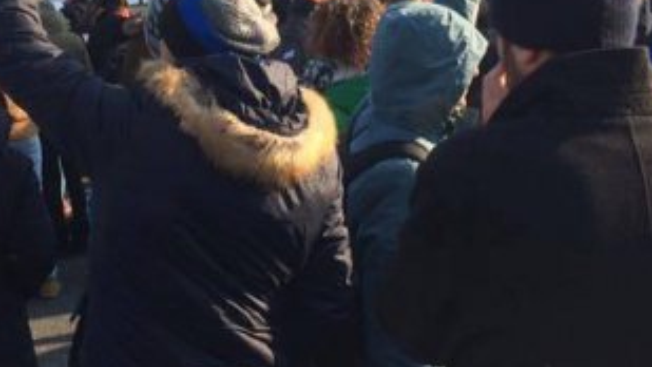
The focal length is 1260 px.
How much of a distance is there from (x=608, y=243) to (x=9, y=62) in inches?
54.0

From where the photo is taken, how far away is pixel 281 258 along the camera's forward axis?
2.88 m

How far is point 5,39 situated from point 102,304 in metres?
0.65

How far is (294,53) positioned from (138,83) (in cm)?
385

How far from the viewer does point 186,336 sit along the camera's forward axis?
2804 millimetres

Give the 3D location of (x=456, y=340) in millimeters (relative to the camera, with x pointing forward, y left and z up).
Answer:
(2403, -243, -295)

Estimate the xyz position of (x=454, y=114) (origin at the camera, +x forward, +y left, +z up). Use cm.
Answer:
(385, -38, 21)

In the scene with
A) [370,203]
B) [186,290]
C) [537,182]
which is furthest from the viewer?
[370,203]

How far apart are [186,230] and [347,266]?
1.62ft

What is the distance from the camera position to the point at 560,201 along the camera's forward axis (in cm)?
223

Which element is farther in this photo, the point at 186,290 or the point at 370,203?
the point at 370,203

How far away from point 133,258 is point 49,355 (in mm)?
4235

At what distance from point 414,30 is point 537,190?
1.17 m

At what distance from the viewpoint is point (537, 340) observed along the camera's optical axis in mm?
2304

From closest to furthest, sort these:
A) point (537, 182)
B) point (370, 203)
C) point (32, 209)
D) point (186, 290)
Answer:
point (537, 182), point (186, 290), point (370, 203), point (32, 209)

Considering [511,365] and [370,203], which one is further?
[370,203]

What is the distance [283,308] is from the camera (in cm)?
304

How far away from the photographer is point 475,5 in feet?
14.4

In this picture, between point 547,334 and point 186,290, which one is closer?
point 547,334

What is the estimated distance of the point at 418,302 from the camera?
2.40m

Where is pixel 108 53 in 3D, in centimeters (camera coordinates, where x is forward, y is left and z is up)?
(931, 163, 97)

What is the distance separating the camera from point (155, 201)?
272 centimetres

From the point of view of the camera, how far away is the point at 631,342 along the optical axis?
7.60ft
